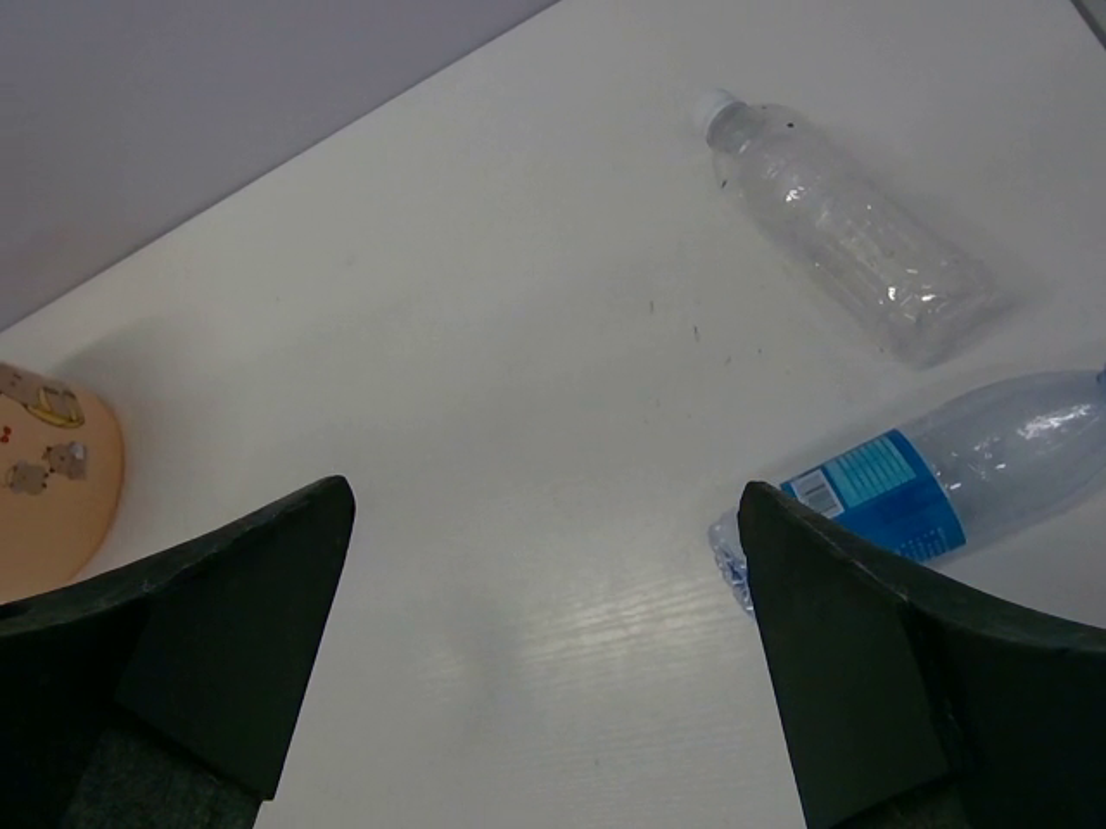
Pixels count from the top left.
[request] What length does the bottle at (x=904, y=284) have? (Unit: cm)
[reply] About 21.7 cm.
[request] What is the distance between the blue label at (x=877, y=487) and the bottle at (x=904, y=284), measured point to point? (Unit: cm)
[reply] About 13.6 cm.
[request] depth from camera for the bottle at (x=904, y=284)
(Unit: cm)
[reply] About 38.1 cm.
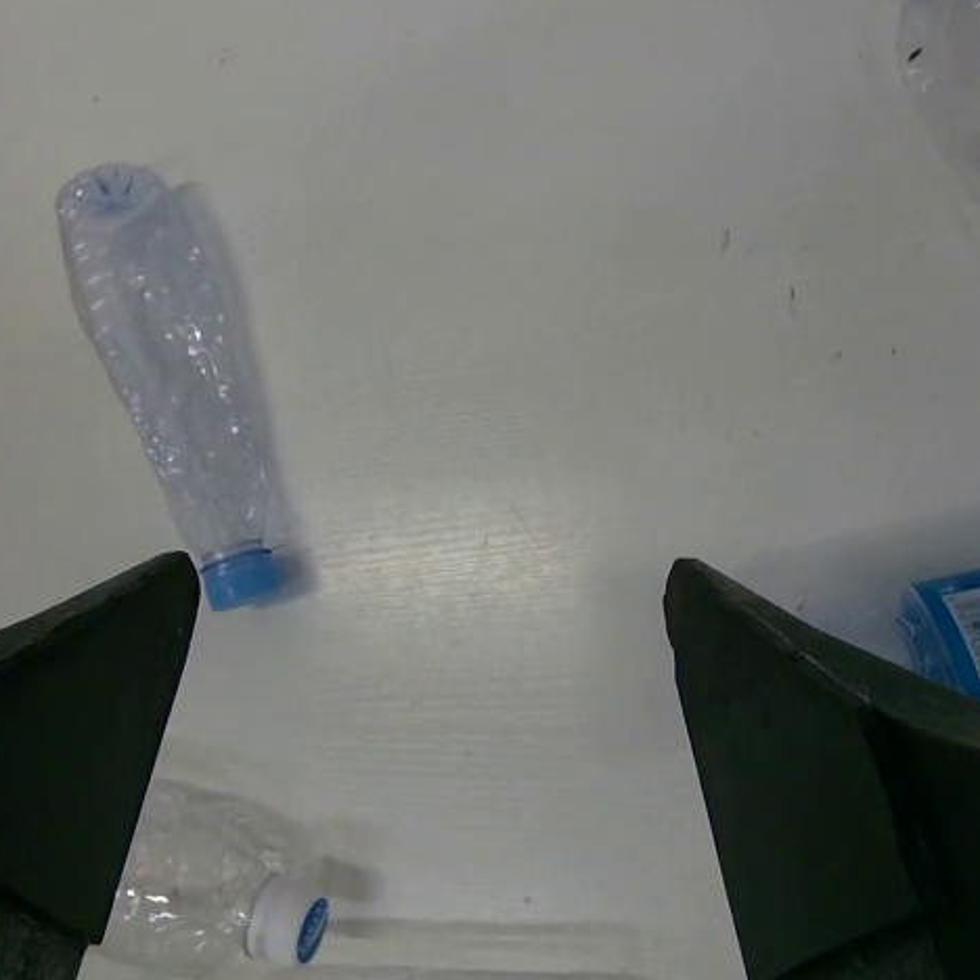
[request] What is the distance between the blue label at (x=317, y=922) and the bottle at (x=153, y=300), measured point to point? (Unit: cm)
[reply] About 29.9 cm.
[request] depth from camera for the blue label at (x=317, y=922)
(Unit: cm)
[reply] About 32.8 cm.
